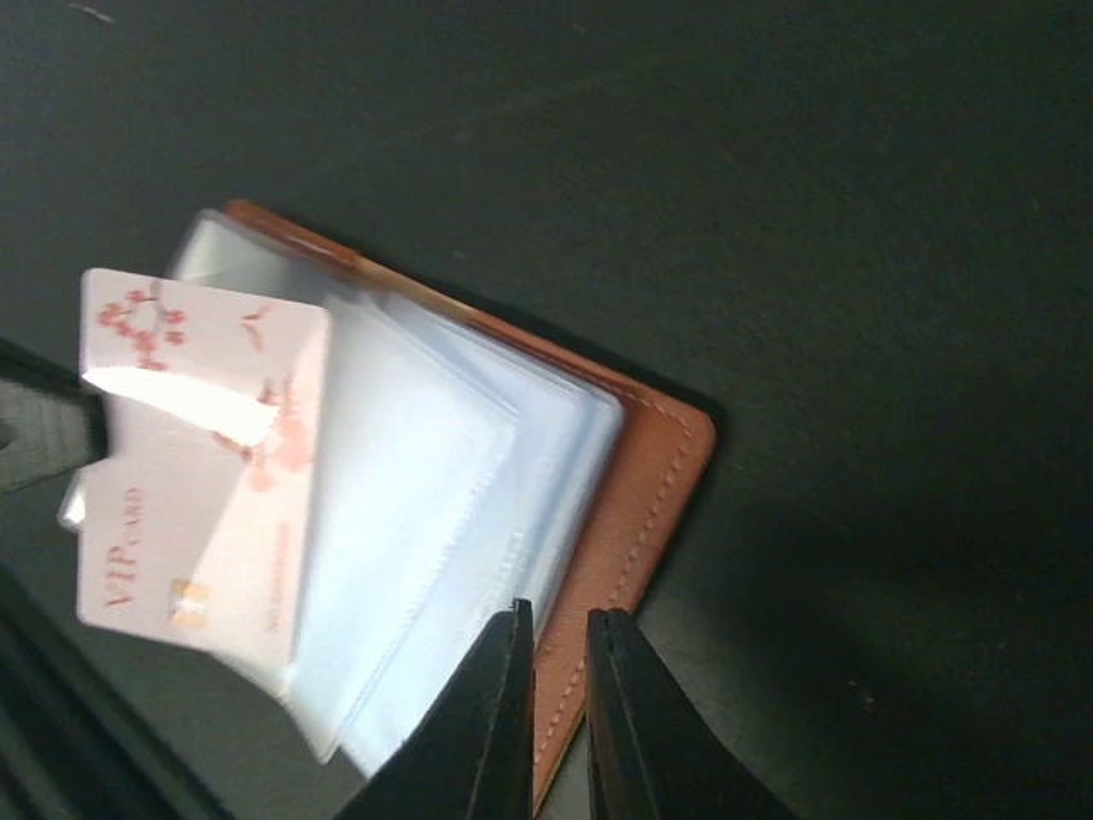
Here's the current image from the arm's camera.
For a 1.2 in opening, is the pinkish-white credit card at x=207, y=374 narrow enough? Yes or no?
no

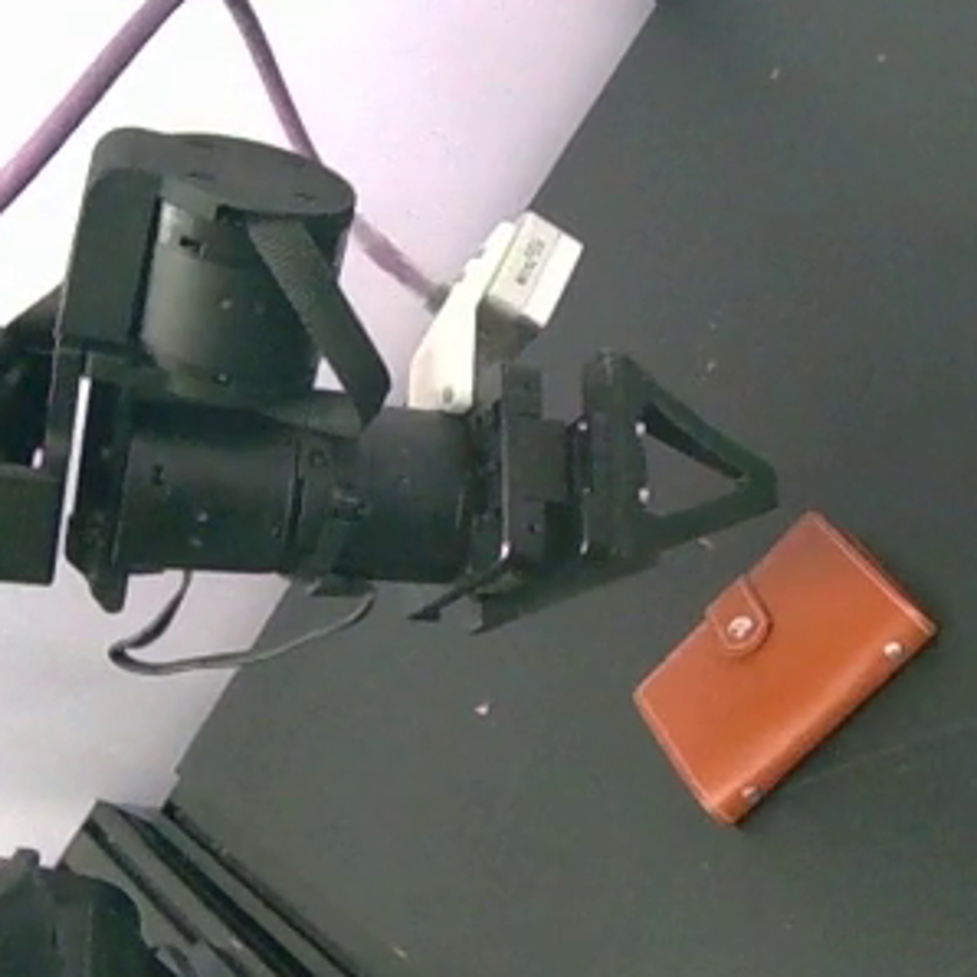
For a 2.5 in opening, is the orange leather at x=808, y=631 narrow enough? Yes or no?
no

